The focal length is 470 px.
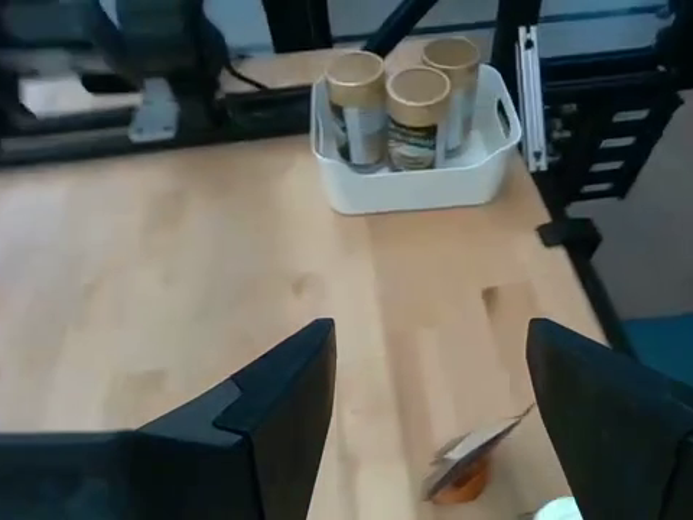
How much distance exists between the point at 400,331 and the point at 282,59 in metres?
0.436

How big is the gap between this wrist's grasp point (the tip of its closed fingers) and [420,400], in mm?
275

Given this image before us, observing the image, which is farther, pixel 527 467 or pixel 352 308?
pixel 352 308

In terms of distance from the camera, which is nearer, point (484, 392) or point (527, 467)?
point (527, 467)

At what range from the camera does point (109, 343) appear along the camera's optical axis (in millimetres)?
425

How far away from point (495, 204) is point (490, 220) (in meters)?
0.023

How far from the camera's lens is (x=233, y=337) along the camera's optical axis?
0.415 m

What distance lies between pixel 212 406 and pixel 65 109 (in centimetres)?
67.4

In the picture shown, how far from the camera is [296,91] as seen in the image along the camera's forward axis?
1.903ft

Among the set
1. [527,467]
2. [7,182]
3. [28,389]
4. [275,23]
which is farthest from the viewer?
[275,23]

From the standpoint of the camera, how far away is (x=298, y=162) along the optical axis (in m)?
0.536

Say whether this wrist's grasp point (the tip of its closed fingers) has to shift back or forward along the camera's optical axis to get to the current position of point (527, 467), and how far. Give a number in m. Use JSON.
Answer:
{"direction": "forward", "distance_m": 0.218}

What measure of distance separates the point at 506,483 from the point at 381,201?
27.2 cm

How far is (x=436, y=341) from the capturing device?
15.46 inches

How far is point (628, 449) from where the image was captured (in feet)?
0.213

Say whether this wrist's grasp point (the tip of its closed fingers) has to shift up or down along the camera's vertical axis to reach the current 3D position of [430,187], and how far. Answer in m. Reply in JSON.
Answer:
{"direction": "up", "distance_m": 0.091}

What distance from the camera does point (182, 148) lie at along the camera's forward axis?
568 millimetres

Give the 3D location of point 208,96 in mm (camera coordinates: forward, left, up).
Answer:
(537, 152, 183)

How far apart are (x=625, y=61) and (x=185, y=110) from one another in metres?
0.530

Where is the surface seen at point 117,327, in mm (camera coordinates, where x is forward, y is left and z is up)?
(433, 203, -60)

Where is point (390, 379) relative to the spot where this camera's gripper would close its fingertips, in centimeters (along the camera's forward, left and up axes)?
(27.0, -1.7, -7.7)

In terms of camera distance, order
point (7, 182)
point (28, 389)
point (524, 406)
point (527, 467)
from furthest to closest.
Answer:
1. point (7, 182)
2. point (28, 389)
3. point (524, 406)
4. point (527, 467)

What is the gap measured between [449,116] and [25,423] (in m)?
0.441

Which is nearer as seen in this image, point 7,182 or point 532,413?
point 532,413

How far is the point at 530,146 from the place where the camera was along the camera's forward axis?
490mm

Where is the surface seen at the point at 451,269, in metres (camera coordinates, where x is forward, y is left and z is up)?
(0.434, -0.099, -0.009)

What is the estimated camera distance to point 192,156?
558 millimetres
